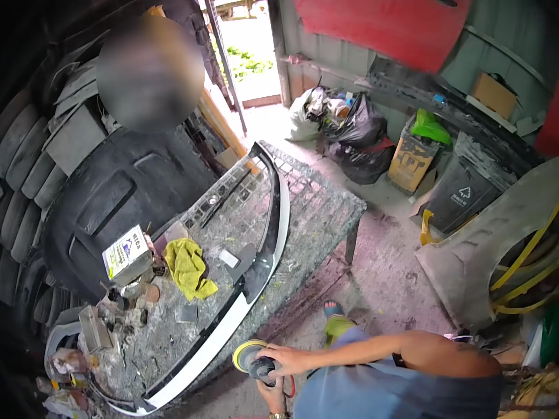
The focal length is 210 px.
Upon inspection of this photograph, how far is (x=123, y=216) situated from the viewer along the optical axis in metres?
1.413

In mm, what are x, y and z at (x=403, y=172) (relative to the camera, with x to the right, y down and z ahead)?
(1026, -312, 1546)

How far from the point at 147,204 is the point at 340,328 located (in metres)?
1.615

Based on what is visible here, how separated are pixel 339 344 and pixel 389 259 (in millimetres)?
1116

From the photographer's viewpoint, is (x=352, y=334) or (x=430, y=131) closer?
(x=352, y=334)

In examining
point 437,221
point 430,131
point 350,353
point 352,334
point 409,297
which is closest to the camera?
point 350,353

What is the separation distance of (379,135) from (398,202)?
2.044ft

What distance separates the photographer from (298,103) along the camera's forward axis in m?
1.909

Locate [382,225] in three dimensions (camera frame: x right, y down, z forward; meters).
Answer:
(0.832, 0.127, 1.599)

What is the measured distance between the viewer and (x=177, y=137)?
1.360m

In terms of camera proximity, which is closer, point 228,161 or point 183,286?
point 183,286

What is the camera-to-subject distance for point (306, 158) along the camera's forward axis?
2.066 metres

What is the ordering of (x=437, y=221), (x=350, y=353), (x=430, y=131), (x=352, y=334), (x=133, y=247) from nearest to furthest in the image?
1. (x=350, y=353)
2. (x=352, y=334)
3. (x=133, y=247)
4. (x=430, y=131)
5. (x=437, y=221)

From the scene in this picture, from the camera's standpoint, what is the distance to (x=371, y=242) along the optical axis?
1.541m

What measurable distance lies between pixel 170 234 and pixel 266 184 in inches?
20.38

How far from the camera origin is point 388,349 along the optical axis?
32.3 centimetres

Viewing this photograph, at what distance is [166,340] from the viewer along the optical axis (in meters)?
0.680

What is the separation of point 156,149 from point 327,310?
166.1cm

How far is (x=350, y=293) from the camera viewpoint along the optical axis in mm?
1385

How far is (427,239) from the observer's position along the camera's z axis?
1362 mm

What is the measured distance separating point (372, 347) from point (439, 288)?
125.8cm

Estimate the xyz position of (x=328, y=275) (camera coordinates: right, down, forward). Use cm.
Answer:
(34.7, 47.7, 147.3)

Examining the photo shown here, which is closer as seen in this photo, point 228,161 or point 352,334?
point 352,334
